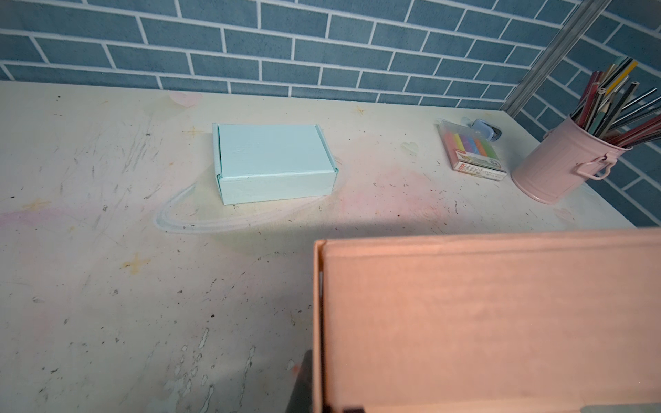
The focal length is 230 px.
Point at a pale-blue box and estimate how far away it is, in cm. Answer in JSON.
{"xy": [274, 162], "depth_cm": 30.0}
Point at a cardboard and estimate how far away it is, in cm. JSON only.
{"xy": [513, 323], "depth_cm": 6.1}
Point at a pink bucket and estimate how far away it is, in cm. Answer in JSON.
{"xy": [570, 155], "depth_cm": 37.5}
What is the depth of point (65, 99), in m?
0.363
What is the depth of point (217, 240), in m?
0.271
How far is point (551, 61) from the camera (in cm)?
59.0
